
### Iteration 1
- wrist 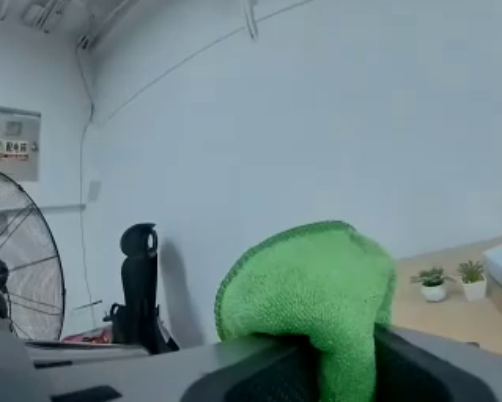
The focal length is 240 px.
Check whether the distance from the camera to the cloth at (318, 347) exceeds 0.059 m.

Yes.


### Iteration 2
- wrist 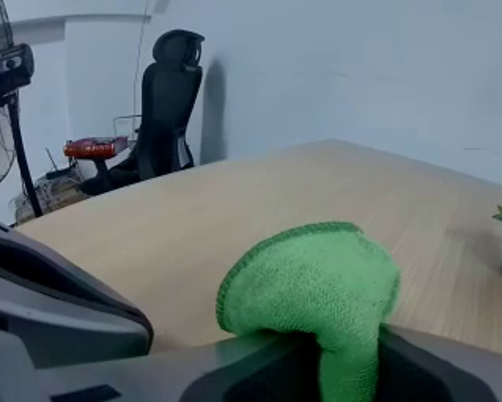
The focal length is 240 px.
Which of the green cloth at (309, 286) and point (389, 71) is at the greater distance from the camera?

Point (389, 71) is more distant.

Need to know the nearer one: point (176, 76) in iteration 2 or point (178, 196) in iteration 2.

Pretty sure it's point (178, 196) in iteration 2.

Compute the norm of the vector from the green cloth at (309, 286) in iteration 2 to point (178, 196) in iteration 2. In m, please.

Roughly 0.329 m in a straight line.

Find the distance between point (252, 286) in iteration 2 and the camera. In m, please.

Around 0.096 m.

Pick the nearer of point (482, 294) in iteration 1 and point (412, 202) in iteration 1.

Point (482, 294) in iteration 1, I think.

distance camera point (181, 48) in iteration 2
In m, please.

Approximately 1.157 m.

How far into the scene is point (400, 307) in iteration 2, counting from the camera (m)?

0.153 m from the camera.

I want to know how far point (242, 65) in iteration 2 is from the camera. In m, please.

Its depth is about 1.198 m.

